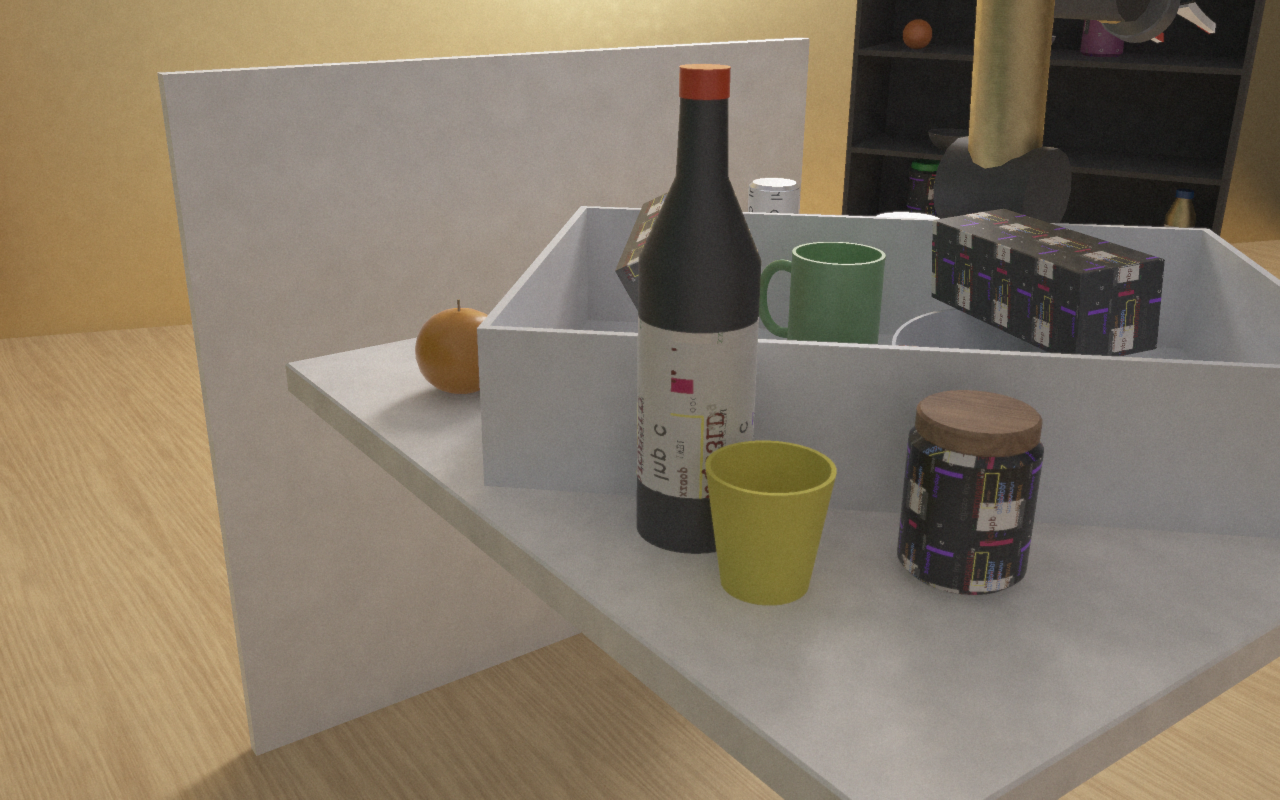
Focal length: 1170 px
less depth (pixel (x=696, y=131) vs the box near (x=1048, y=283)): pixel (x=696, y=131)
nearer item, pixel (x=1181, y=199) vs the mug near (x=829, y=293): mug near (x=829, y=293)
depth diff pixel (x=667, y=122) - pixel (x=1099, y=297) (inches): 28.1
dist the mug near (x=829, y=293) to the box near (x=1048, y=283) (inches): 7.6
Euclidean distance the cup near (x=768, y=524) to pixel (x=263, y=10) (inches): 105.8
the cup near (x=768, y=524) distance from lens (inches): 26.4
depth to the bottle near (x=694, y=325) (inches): 27.6
